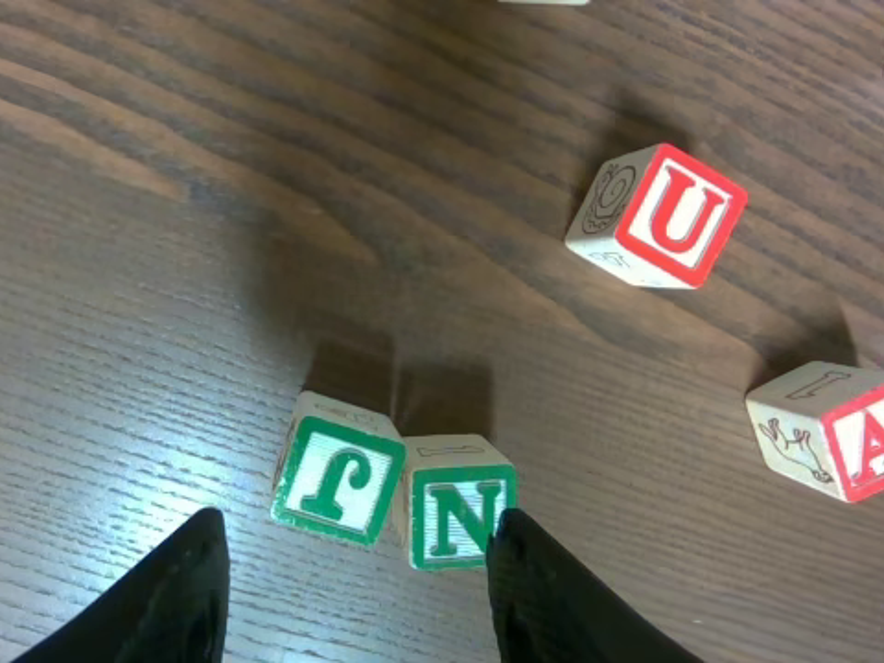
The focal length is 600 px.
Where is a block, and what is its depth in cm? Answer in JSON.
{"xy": [651, 231], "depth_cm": 16.0}
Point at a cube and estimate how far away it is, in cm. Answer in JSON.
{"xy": [339, 468], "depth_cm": 15.8}
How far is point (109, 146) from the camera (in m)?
0.172
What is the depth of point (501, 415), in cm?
19.3
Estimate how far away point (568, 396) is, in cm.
19.4
